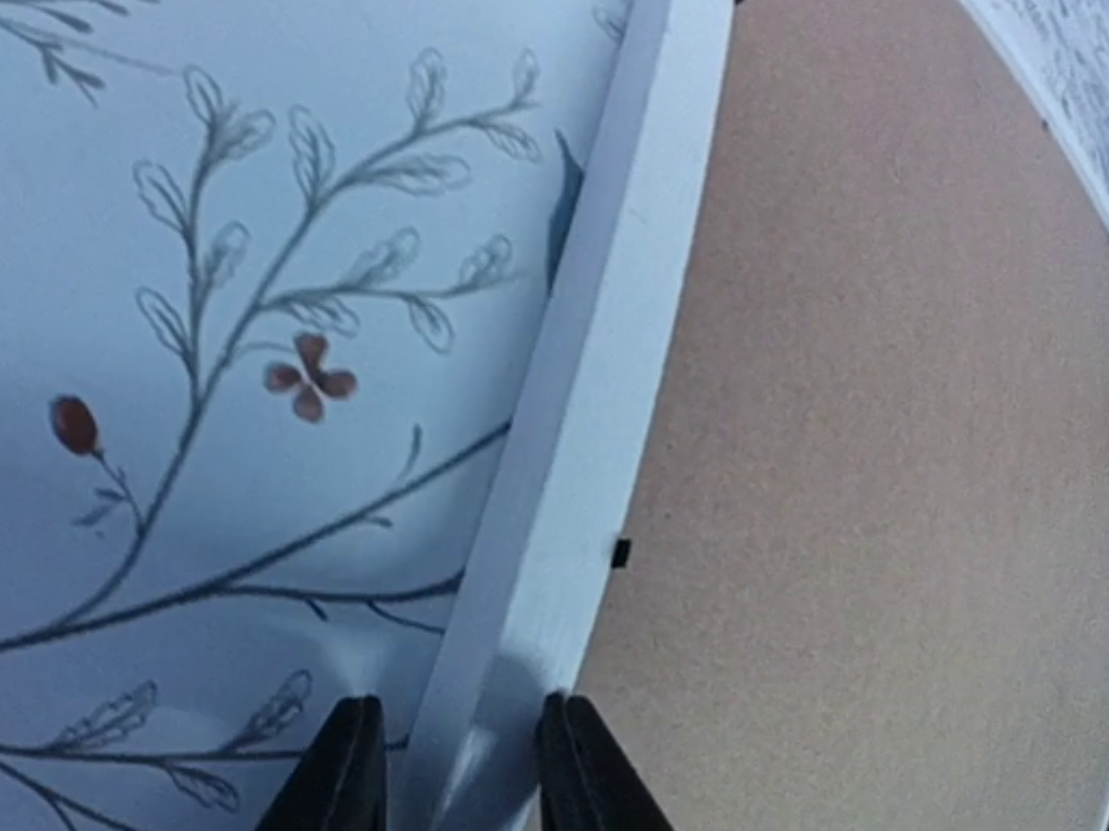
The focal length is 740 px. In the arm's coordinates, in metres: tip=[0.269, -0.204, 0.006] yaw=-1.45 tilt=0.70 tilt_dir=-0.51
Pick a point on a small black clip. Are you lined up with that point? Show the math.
Small black clip: at (618, 549)
Spot straight below the gripper: (462, 729)
Gap right in the image ~ 0.032 m
Gap up in the image ~ 0.022 m
Image right, in the arm's axes = (cos(yaw), sin(yaw)) = (cos(-1.45), sin(-1.45)) = (0.121, -0.993)
Image up, in the arm's axes = (-sin(yaw), cos(yaw)) = (0.993, 0.121)
Move = gap right * image right + gap up * image up = 0.032 * (0.121, -0.993) + 0.022 * (0.993, 0.121) = (0.026, -0.029) m
Target = tip + move = (0.269, -0.204) + (0.026, -0.029) = (0.295, -0.233) m
Distance to move = sqrt(0.026**2 + (-0.029)**2) = 0.039 m
Lined up (within 0.02 m)? 0.039 >= 0.02, so no
